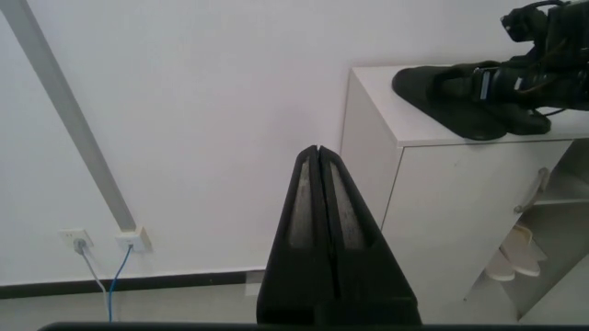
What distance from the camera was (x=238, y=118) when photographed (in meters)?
0.546

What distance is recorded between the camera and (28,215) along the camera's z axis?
2.158ft

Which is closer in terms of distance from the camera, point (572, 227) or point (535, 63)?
point (535, 63)

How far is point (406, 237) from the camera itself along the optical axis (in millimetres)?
416

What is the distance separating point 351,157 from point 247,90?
0.212m

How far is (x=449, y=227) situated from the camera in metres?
0.415

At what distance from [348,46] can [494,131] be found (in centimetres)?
26.0

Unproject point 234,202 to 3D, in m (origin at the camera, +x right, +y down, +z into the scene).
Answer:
(-0.134, 0.072, 0.676)

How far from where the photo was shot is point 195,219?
0.698 m

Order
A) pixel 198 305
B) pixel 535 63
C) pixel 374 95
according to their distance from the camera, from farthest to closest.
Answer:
1. pixel 198 305
2. pixel 374 95
3. pixel 535 63

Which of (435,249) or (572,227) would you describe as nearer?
(435,249)

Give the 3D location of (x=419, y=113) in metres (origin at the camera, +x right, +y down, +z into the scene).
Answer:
(0.152, -0.069, 0.370)

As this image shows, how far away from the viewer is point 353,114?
1.618ft

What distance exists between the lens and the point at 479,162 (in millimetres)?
342

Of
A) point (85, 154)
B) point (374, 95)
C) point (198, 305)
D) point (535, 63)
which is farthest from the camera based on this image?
point (198, 305)

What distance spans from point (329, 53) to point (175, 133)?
0.306 m

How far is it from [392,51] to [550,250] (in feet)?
1.678

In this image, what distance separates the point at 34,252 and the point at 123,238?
0.820ft

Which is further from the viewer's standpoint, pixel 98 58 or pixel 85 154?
pixel 85 154

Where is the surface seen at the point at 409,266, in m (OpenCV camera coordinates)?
(0.179, 0.149, 0.469)

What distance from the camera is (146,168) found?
23.52 inches

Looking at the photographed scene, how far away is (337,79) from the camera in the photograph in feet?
1.695

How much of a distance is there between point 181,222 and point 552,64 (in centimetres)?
69.0
